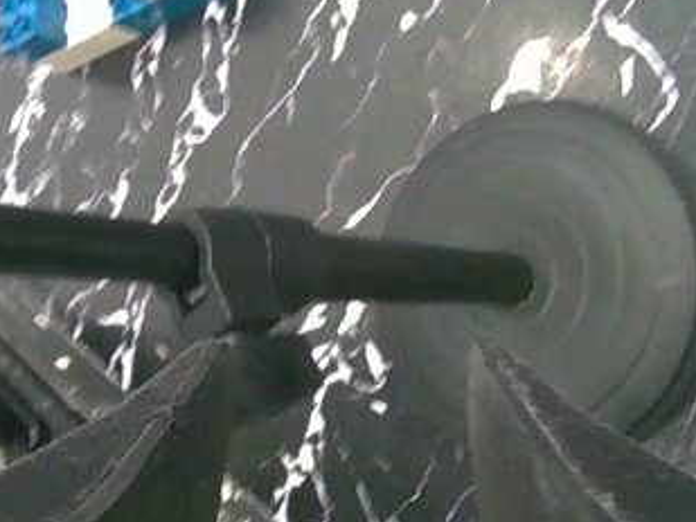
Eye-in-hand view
**Question:** Could you estimate how far point (537,241) is from the camera (inches)? No need to be exact.
**Answer:** ~11 inches

**Question:** Say the depth of point (607,235). Give it in inches. No need to be exact.
**Answer:** ~10 inches

**Question:** What's the camera's distance to point (25,487) (inches)? No need to be exact.
**Answer:** ~3 inches

**Question:** Tell me how far it is between point (654,235) and point (30,248). Give it in inches. No need to be exact.
**Answer:** ~7 inches

